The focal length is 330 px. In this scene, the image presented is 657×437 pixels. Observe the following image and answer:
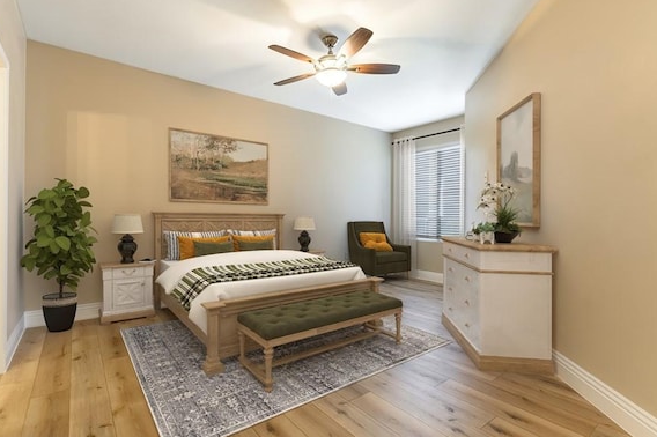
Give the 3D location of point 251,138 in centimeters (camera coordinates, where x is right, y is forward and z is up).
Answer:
(-120, 502, 125)

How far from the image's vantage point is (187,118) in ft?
14.4

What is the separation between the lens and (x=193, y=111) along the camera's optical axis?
14.6 ft

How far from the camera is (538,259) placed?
2561 mm

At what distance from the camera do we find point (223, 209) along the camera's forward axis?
478 cm

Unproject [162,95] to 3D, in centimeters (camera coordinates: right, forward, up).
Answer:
(-217, 418, 161)

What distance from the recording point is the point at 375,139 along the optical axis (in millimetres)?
6798

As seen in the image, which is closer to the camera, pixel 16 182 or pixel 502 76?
pixel 16 182

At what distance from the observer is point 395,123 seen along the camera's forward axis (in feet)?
20.9

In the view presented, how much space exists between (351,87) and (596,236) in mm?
3427

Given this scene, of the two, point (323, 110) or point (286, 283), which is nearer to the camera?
point (286, 283)

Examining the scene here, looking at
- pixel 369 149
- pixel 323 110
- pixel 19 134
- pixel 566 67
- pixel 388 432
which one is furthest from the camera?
pixel 369 149

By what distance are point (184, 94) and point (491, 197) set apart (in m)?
3.98

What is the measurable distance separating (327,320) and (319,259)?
5.04 feet

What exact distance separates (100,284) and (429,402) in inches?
147

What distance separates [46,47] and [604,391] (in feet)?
18.9

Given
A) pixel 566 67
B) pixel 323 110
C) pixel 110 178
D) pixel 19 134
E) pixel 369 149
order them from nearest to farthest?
1. pixel 566 67
2. pixel 19 134
3. pixel 110 178
4. pixel 323 110
5. pixel 369 149

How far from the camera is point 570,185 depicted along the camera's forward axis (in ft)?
8.04

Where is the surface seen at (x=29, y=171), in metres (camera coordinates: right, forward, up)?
(-3.19, 3.36, 0.50)

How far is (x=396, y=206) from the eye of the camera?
270 inches

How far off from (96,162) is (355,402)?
3.81 m

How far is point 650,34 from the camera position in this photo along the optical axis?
71.7 inches
